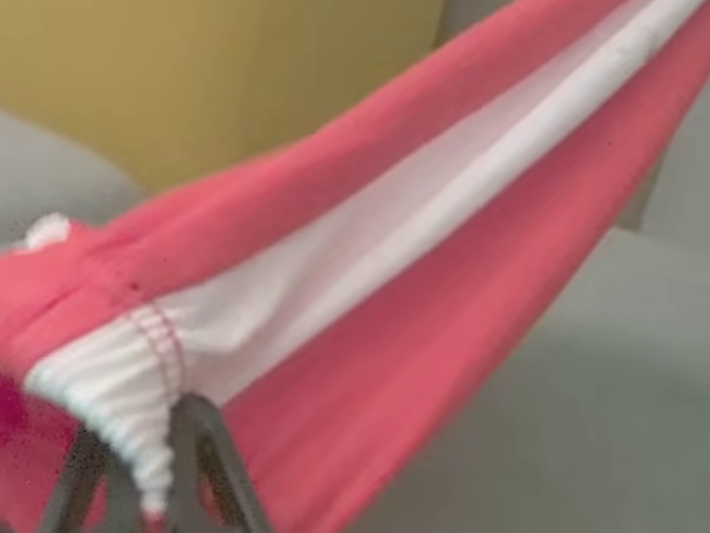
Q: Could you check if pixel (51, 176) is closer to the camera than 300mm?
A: no
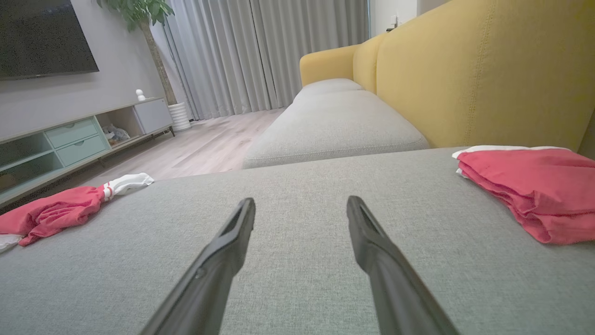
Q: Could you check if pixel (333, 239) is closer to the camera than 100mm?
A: no
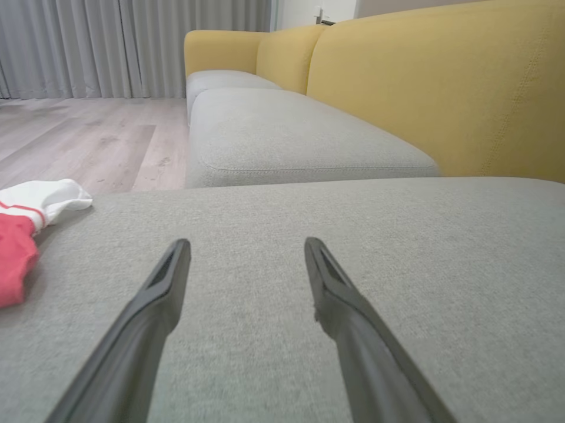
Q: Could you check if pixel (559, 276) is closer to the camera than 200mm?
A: no
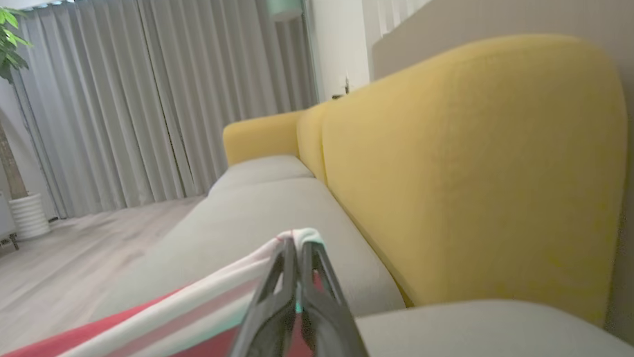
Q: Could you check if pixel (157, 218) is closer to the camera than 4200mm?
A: yes
